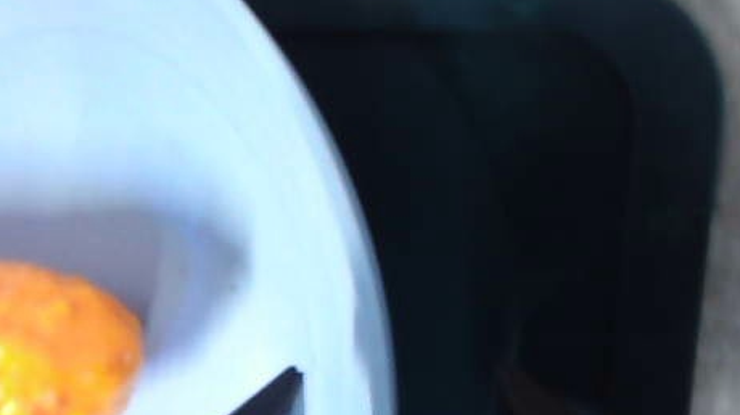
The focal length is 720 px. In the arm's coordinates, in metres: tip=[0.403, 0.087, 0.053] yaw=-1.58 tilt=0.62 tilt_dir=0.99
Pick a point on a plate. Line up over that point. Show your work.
Plate: pixel (89, 113)
Where the gripper would land: (403, 389)
Error right in the picture ≈ -0.087 m
Error up in the picture ≈ 0.050 m
Picture right, in the arm's axes = (cos(yaw), sin(yaw)) = (cos(-1.58), sin(-1.58)) = (-0.009, -1.000)
Picture up, in the arm's axes = (-sin(yaw), cos(yaw)) = (1.000, -0.009)
Move = error right · picture right + error up · picture up = -0.087 · (-0.009, -1.000) + 0.050 · (1.000, -0.009) = (0.051, 0.087) m
New position = tip + move = (0.403, 0.087) + (0.051, 0.087) = (0.454, 0.174) m
Distance to move = √(0.051² + 0.087²) = 0.101 m
Lined up to begin with (within 0.02 m)? 0.101 ≥ 0.02, so no
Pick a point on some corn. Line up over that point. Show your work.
Corn: pixel (4, 362)
Where the gripper would land: (403, 389)
Error right in the picture ≈ -0.071 m
Error up in the picture ≈ 0.000 m
Picture right, in the arm's axes = (cos(yaw), sin(yaw)) = (cos(-1.58), sin(-1.58)) = (-0.009, -1.000)
Picture up, in the arm's axes = (-sin(yaw), cos(yaw)) = (1.000, -0.009)
Move = error right · picture right + error up · picture up = -0.071 · (-0.009, -1.000) + 0.000 · (1.000, -0.009) = (0.001, 0.071) m
New position = tip + move = (0.403, 0.087) + (0.001, 0.071) = (0.404, 0.158) m
Distance to move = √(0.001² + 0.071²) = 0.071 m
Lined up to begin with (within 0.02 m)? 0.071 ≥ 0.02, so no
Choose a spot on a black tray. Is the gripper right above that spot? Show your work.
Black tray: pixel (522, 116)
Where the gripper would land: (403, 389)
Error right in the picture ≈ 0.014 m
Error up in the picture ≈ 0.047 m
Picture right, in the arm's axes = (cos(yaw), sin(yaw)) = (cos(-1.58), sin(-1.58)) = (-0.009, -1.000)
Picture up, in the arm's axes = (-sin(yaw), cos(yaw)) = (1.000, -0.009)
Move = error right · picture right + error up · picture up = 0.014 · (-0.009, -1.000) + 0.047 · (1.000, -0.009) = (0.047, -0.014) m
New position = tip + move = (0.403, 0.087) + (0.047, -0.014) = (0.450, 0.073) m
Distance to move = √(0.047² + (-0.014)²) = 0.049 m
Lined up (within 0.02 m)? 0.049 ≥ 0.02, so no
